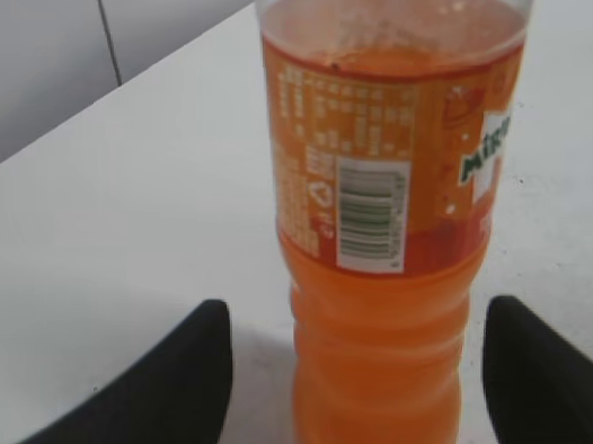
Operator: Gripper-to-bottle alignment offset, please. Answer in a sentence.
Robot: To aim the arm at the bottle, jog it 0.0cm left and 2.6cm up.
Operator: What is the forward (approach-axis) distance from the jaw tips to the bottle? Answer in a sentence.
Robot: Along where the gripper points, the separation between its tips and the bottle is 0.7cm.
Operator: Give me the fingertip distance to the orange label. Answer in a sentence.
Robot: The orange label is located 4.0cm from the end effector's fingertips.
